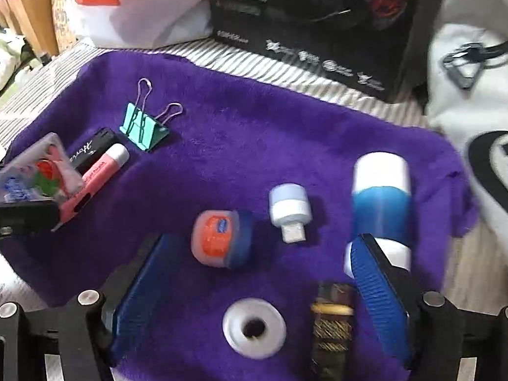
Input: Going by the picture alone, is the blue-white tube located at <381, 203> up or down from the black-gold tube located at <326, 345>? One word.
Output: Up
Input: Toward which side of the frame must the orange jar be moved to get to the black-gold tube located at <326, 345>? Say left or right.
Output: Right
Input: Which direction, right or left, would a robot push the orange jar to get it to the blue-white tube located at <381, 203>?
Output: Right
